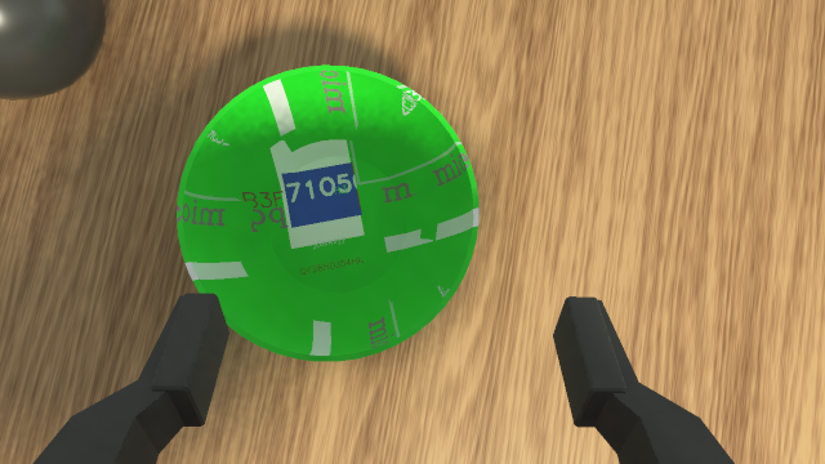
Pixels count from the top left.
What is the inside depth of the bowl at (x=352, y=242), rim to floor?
0.031 m.
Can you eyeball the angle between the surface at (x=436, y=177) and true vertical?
34°.
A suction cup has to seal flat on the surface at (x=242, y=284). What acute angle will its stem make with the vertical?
56°.
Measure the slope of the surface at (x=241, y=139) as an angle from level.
63°.
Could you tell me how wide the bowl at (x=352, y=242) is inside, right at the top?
0.084 m.
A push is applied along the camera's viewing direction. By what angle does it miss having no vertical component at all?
82°.
